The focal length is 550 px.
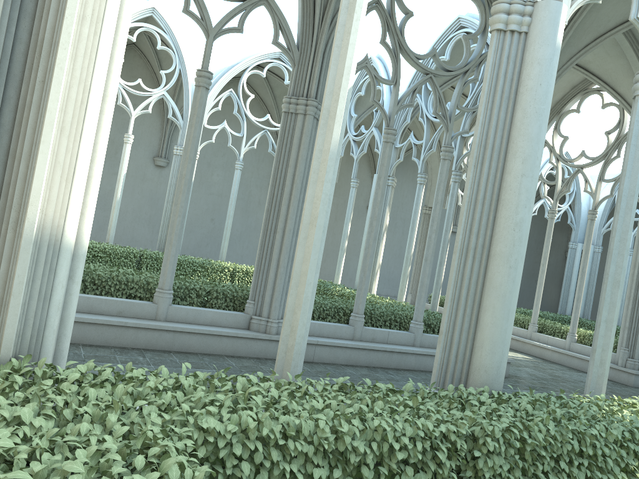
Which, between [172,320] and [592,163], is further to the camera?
[592,163]

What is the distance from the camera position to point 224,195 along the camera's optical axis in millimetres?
21328

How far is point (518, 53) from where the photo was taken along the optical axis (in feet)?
14.9

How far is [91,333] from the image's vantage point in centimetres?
733

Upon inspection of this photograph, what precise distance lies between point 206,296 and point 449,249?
1916 centimetres

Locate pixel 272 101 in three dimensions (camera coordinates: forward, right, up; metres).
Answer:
(20.82, -1.77, 5.20)

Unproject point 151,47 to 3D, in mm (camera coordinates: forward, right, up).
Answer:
(18380, -5565, 6373)

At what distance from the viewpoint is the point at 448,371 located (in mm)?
4518

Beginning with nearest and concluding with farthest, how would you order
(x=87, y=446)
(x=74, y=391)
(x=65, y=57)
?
(x=87, y=446), (x=74, y=391), (x=65, y=57)

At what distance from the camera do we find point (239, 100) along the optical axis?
17.0 m

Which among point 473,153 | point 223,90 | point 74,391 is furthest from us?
point 223,90

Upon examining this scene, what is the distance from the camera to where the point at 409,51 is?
9681 mm

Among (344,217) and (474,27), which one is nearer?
(474,27)

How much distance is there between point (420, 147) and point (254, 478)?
19072mm

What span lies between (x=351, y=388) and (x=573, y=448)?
153cm

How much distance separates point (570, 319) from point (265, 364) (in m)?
18.4

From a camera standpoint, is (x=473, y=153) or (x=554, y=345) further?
(x=554, y=345)

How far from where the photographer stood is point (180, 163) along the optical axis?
1626 cm

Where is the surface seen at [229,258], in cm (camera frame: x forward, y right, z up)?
(2157, -349, -74)

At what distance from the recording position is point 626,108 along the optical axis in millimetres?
13328

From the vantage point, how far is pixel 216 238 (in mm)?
21293

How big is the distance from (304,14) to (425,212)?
1259 cm

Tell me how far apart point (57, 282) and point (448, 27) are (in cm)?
1236
